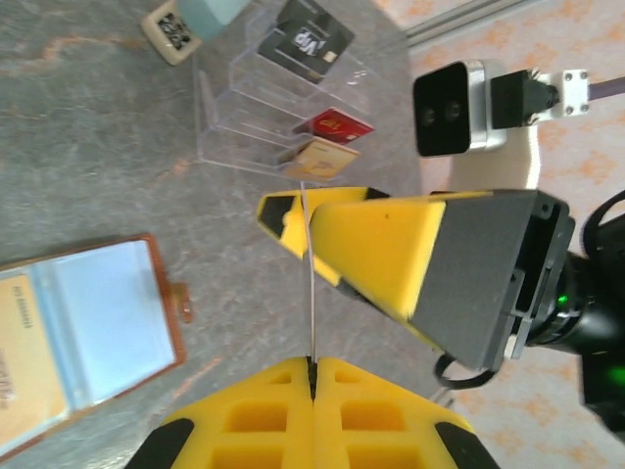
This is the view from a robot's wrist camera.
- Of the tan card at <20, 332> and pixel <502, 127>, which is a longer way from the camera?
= tan card at <20, 332>
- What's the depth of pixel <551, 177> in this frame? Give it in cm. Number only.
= 67.3
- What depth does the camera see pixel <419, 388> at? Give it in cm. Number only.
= 67.4
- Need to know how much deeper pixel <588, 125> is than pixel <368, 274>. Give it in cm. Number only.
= 53.0
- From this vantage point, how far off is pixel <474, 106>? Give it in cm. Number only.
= 17.1
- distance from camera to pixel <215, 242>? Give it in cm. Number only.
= 34.4
